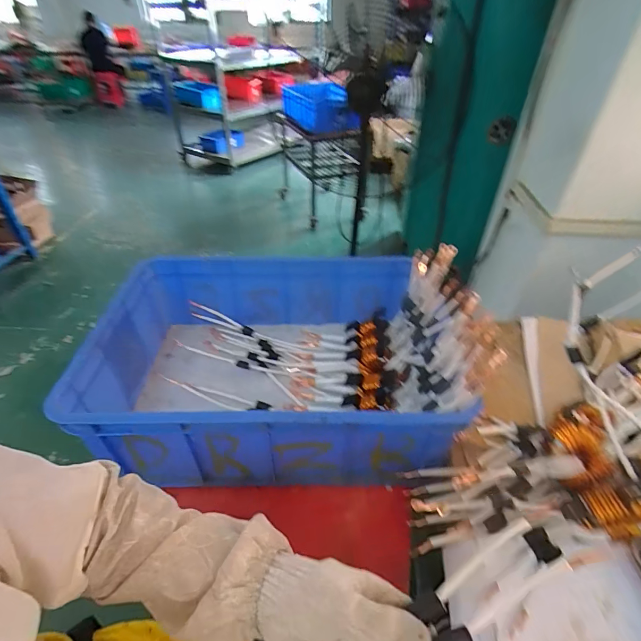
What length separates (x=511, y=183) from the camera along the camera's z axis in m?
1.750

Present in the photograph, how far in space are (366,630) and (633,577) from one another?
41.9 cm

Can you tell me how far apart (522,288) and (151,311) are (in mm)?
1255

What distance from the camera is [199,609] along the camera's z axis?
11.20 inches

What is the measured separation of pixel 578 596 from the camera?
0.437 metres

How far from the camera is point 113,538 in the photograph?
31.9 centimetres

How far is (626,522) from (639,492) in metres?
0.044

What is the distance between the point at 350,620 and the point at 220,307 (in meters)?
0.715

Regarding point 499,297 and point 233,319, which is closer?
point 233,319

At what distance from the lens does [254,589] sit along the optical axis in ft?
0.918

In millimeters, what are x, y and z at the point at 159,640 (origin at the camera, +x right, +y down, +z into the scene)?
(-161, 319, 372)

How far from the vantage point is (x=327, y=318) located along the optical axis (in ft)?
2.977

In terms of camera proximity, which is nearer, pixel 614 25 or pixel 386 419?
pixel 386 419

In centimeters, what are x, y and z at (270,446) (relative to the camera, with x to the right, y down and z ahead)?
(-7.4, 18.8, 55.7)

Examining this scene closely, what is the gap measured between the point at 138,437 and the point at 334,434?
0.282 meters

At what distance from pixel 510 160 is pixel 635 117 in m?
0.602

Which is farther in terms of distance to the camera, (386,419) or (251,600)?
(386,419)

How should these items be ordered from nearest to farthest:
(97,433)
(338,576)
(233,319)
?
(338,576) < (97,433) < (233,319)

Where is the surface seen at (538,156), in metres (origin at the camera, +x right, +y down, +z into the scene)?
(0.923, -0.696, 1.580)

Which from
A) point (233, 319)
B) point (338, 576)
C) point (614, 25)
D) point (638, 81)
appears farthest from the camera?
point (614, 25)

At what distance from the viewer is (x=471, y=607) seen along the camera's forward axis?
439 millimetres

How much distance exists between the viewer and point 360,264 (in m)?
0.796

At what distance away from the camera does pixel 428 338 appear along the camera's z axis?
2.133 ft
